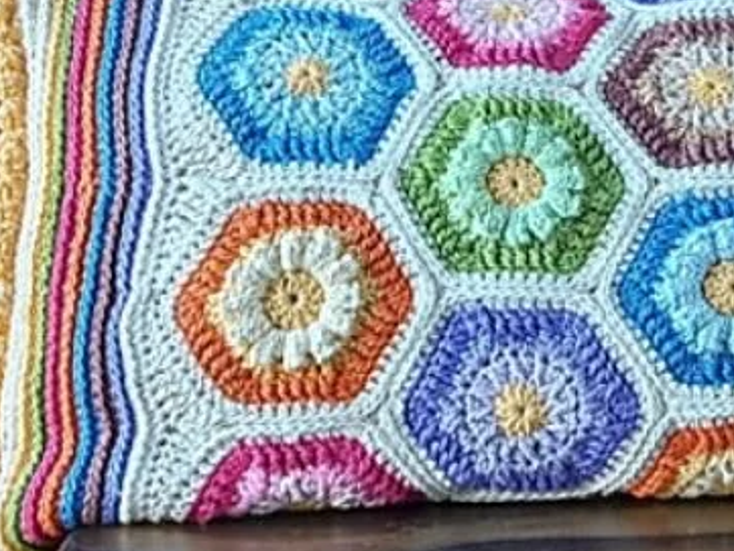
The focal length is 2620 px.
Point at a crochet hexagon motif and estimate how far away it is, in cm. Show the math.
Location: (293, 303)
Opposite edges: (186, 340), (401, 267)
Apparent size = √((401 - 186)² + (340 - 267)²) = 227 px
True size ≈ 9.1 cm
Distance from the camera = focal length × true size / apparent size = 2620 × 9.1 / 227 = 105.0 cm
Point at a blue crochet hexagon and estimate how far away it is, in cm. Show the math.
Location: (519, 401)
Opposite edges: (409, 389), (639, 413)
Apparent size = √((639 - 409)² + (413 - 389)²) = 231 px
True size ≈ 9.3 cm
Distance from the camera = focal length × true size / apparent size = 2620 × 9.3 / 231 = 105.5 cm
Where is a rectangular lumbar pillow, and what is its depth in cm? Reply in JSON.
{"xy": [602, 232], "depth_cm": 106.1}
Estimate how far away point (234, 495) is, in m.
1.04
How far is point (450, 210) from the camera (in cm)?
105.2
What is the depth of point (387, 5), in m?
1.09
